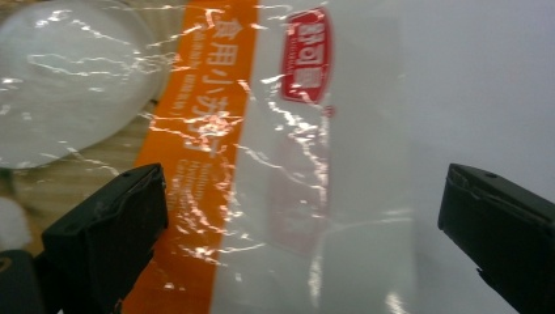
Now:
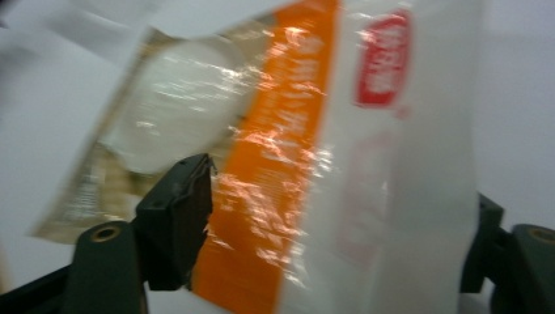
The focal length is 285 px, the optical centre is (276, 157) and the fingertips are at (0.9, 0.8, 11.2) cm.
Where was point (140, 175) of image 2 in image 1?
[12, 172]
